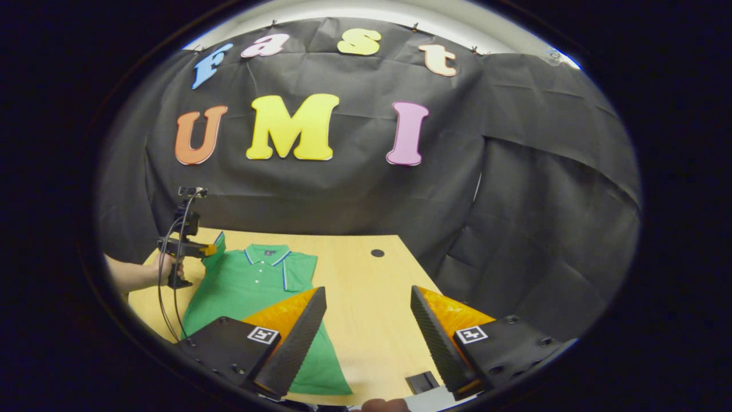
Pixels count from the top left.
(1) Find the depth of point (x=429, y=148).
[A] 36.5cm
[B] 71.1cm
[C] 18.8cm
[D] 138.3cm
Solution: B
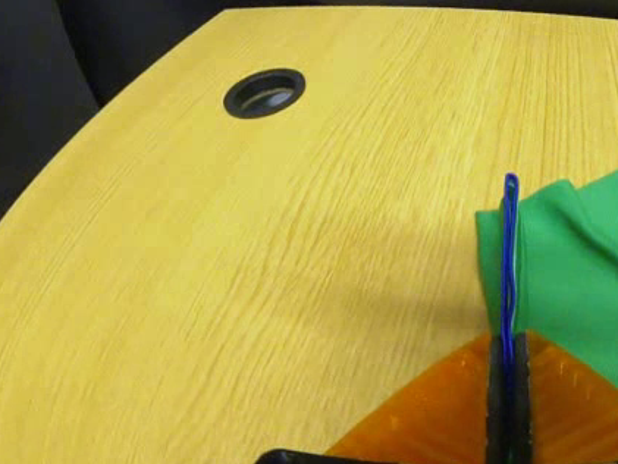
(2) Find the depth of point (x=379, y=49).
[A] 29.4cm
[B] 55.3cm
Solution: A
